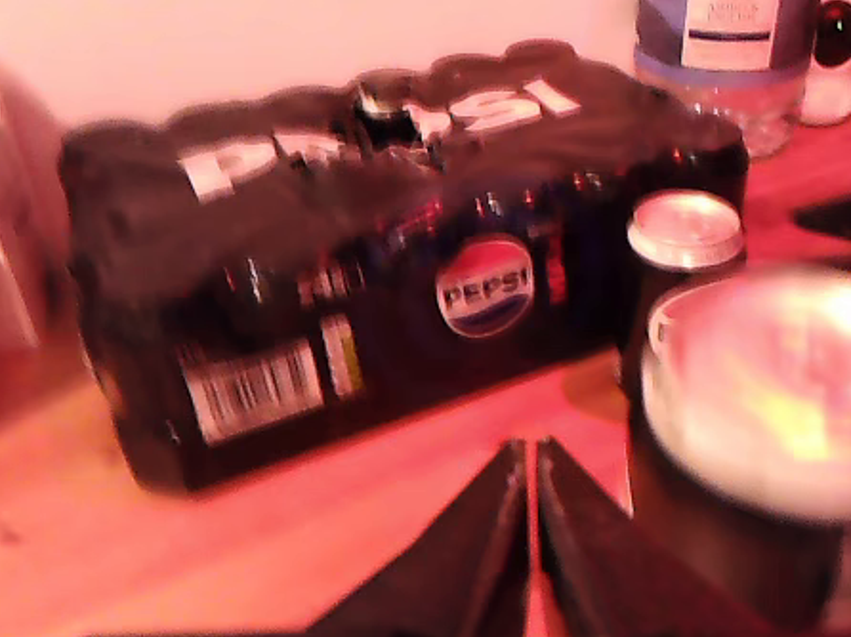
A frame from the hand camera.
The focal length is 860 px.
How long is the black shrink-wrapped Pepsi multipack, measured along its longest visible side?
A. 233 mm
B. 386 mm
B

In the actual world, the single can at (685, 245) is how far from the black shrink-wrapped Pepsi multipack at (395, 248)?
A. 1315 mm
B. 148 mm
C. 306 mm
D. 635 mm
B

